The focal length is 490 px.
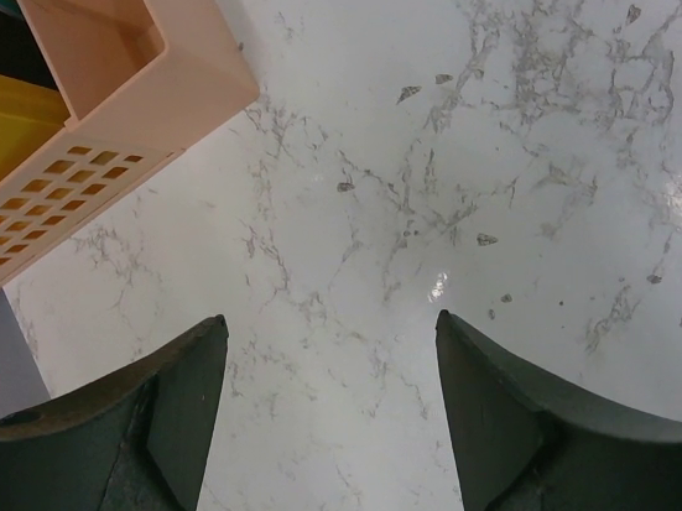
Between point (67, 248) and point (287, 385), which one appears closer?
point (287, 385)

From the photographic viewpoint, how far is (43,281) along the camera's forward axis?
366 mm

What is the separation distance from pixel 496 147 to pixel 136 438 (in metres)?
0.231

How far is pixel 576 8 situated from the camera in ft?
0.795

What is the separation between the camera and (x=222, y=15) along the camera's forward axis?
0.986ft

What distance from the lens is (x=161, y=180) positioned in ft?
1.069

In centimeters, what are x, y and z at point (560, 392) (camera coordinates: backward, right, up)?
(-8.5, 3.9, -2.4)

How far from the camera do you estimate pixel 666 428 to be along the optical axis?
64mm

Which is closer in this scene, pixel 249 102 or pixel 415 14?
pixel 415 14

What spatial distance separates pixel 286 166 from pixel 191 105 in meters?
0.064

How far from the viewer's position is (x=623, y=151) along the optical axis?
9.49 inches

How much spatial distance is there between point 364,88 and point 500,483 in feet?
0.766

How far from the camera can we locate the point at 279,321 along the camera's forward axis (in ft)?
1.007

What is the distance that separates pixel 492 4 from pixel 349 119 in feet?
0.310

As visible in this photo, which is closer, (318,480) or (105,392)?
(105,392)

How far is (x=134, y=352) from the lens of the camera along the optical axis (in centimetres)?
34.5

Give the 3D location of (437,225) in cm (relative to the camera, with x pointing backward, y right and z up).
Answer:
(-27.2, 5.4, 1.6)
